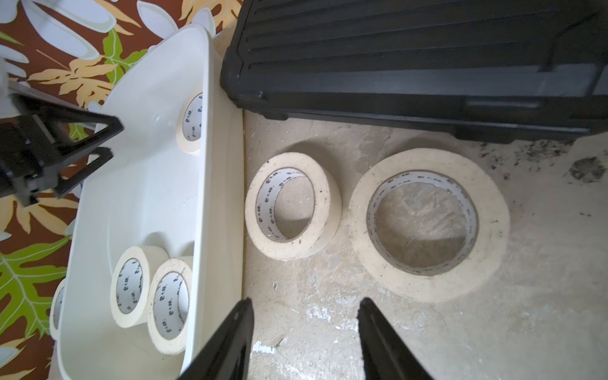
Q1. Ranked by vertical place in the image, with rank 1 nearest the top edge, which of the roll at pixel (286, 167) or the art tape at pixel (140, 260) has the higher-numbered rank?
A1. the art tape

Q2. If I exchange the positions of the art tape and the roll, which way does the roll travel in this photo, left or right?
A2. left

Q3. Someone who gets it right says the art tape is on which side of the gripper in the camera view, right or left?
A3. left

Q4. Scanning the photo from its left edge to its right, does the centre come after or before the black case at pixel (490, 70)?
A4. before

